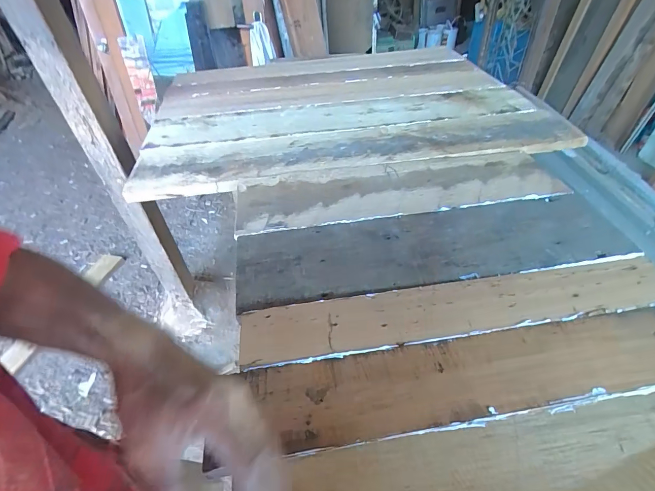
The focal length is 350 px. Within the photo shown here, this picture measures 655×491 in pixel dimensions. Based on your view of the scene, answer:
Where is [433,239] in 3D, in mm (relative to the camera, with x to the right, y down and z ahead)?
(185, -10, 618)

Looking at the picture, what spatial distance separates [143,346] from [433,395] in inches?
12.56

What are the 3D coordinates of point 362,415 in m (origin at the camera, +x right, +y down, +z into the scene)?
(0.039, 0.193, 0.401)

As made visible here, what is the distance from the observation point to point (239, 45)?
2.08 metres

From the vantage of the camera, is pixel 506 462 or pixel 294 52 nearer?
pixel 506 462

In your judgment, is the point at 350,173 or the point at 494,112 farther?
the point at 494,112

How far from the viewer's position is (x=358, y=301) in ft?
1.72

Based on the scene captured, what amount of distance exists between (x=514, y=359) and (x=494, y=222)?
0.892 ft

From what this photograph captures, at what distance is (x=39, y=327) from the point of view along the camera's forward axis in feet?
1.03

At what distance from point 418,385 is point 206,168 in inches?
26.15

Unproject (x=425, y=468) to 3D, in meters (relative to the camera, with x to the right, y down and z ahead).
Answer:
(0.101, 0.230, 0.363)

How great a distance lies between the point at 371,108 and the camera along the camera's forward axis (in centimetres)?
107.7

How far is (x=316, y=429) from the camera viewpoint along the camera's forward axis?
392mm

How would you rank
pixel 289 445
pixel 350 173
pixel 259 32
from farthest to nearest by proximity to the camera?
pixel 259 32 > pixel 350 173 > pixel 289 445

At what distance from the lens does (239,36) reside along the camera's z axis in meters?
2.03

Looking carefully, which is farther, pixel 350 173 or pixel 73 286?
pixel 350 173

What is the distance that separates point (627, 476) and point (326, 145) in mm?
785

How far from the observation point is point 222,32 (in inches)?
77.36

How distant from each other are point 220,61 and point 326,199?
6.089ft

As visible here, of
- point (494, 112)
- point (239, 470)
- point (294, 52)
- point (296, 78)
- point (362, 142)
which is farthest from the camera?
point (294, 52)

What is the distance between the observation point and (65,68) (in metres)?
0.90

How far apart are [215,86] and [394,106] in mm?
654

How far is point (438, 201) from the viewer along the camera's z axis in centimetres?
69.8
